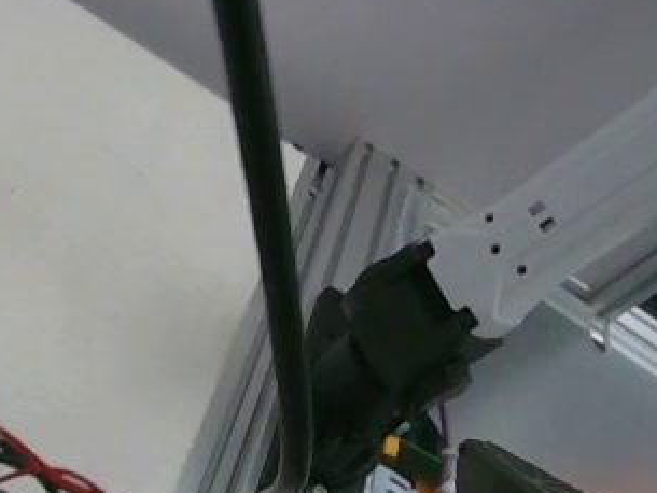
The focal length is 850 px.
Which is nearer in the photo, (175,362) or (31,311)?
(31,311)

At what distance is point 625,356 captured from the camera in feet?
2.826

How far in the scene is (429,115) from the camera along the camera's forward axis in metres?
0.802

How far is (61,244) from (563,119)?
452 mm

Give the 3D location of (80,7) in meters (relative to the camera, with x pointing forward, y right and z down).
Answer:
(0.726, -0.210, -0.201)

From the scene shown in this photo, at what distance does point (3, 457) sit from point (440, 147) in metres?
0.516

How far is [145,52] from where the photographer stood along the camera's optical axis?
2.411 feet

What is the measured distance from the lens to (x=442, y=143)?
0.816m

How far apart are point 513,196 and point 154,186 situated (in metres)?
0.281

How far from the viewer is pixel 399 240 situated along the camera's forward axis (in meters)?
0.769

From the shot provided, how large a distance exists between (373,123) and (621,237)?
1.265 feet

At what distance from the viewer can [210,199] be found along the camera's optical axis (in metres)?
0.667

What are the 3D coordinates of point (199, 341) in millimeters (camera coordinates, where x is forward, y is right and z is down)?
(573, -89, 65)

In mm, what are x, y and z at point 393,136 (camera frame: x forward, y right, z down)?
(822, 58, -100)

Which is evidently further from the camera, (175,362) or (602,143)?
(175,362)

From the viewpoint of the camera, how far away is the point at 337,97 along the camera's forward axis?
0.807 metres

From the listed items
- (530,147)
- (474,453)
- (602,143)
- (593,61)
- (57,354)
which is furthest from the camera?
(530,147)

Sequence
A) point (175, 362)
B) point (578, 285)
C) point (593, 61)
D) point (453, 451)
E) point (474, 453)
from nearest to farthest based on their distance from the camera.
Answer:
point (474, 453)
point (175, 362)
point (453, 451)
point (593, 61)
point (578, 285)

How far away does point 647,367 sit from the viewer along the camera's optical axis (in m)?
0.871

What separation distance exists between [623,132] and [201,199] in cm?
32.0

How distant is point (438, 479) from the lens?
61.0 cm

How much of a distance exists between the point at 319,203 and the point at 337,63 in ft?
0.417

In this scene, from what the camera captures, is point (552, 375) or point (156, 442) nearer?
point (156, 442)
